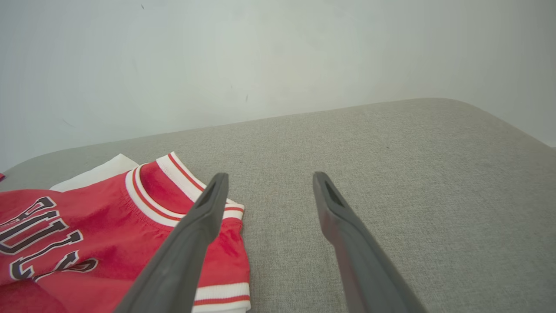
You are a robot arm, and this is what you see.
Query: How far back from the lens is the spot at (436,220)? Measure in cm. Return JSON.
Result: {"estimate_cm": 17.4}
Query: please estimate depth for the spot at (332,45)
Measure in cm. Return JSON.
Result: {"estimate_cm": 46.9}
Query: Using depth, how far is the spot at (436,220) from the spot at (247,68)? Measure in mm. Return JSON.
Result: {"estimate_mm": 466}
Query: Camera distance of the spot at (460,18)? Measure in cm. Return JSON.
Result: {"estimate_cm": 42.5}
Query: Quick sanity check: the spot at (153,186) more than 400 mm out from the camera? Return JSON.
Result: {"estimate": false}
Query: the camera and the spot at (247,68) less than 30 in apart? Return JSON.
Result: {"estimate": true}
